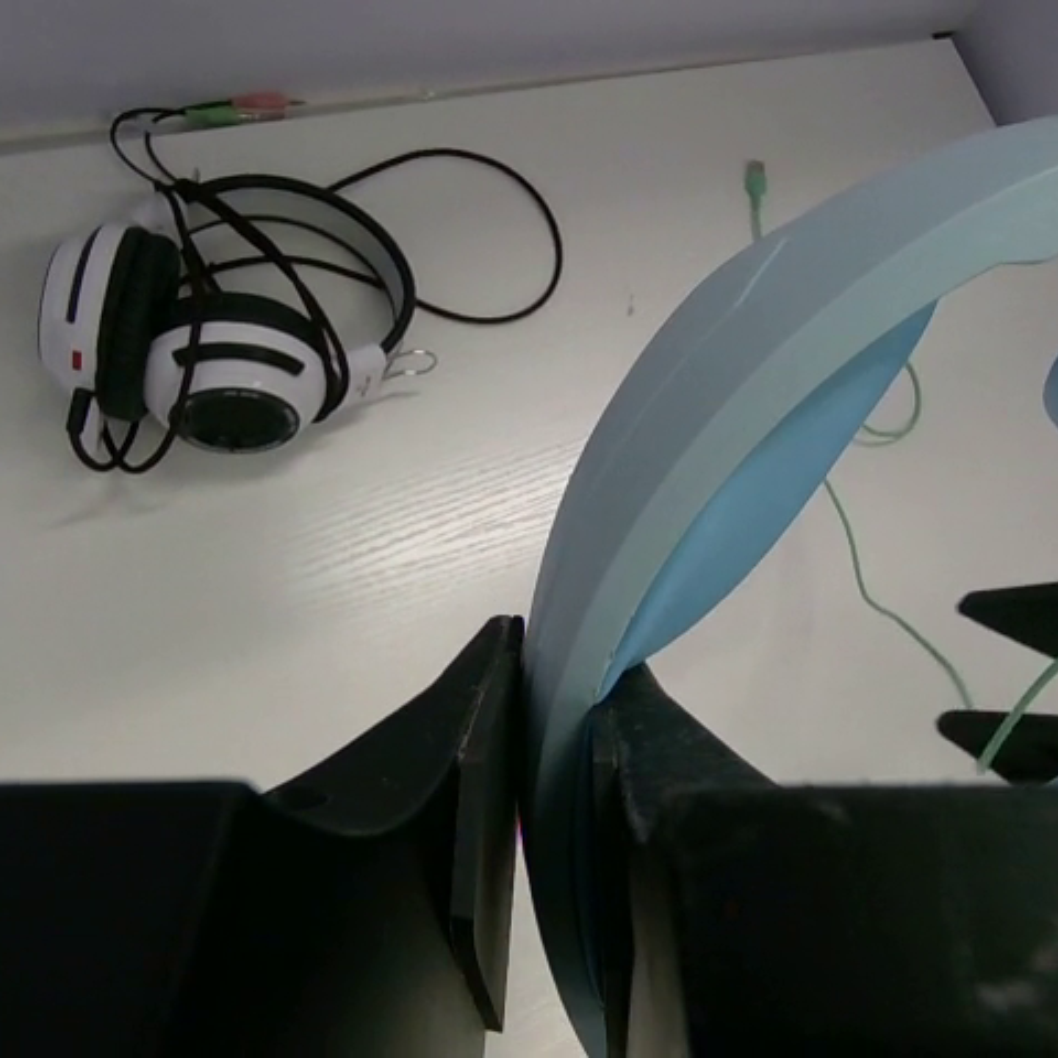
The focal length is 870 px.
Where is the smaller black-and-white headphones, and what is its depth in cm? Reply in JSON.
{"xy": [234, 369], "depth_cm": 43.4}
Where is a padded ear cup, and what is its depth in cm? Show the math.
Pixel: (146, 270)
Endpoints: (110, 414), (155, 235)
Apparent span = √((155 − 110)² + (414 − 235)²) = 185 px
Real span ≈ 9.5 cm
Depth = focal length × real span ÷ apparent span = 870 × 9.5 ÷ 185 = 44.7 cm
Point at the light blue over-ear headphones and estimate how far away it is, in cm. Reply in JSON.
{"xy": [763, 375], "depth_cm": 9.6}
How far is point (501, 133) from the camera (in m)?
0.631
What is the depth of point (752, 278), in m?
0.107
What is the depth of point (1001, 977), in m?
0.029
